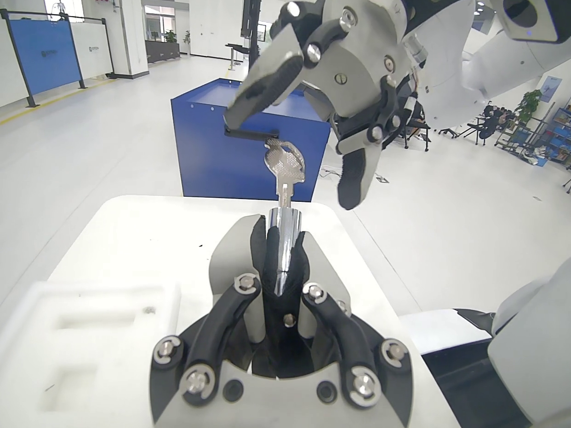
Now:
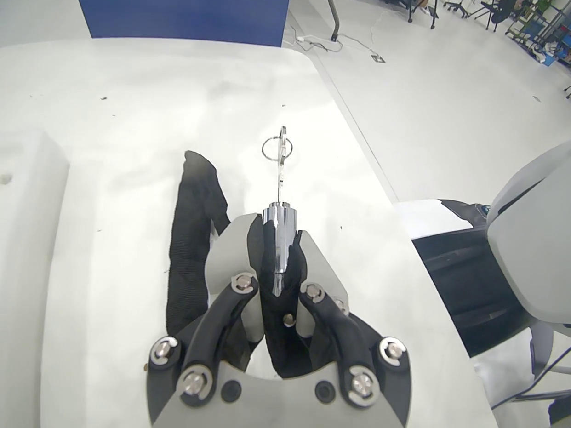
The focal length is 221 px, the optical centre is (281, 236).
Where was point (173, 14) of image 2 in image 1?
[242, 183]
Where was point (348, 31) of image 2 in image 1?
hidden
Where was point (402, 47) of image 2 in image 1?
[402, 168]
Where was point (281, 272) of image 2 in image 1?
moved
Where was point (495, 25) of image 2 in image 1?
[484, 140]
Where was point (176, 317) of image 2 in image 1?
hidden
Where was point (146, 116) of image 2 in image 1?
hidden
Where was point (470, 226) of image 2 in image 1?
[487, 336]
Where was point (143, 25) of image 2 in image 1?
[220, 188]
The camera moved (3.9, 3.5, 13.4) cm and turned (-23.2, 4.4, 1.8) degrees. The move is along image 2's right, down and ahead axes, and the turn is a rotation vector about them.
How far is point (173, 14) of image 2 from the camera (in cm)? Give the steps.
In image 1: (242, 183)
Lens distortion: too large to triangulate
Depth ~ 39.5 cm
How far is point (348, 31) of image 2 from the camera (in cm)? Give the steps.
In image 1: hidden, so can't triangulate
Depth ~ 221.7 cm
